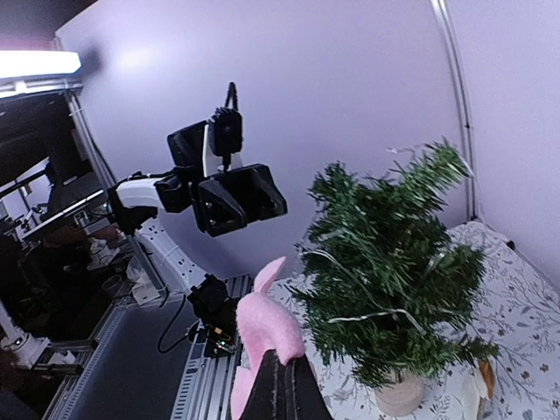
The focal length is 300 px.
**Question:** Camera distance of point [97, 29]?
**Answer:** 61.5 cm

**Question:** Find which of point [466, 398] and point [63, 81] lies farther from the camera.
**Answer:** point [63, 81]

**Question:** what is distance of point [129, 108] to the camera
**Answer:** 71.0 cm

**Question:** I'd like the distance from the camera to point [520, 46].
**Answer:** 39.4 cm

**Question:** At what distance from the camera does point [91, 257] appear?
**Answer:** 129.4 cm

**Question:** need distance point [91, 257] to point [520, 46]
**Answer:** 178.4 cm

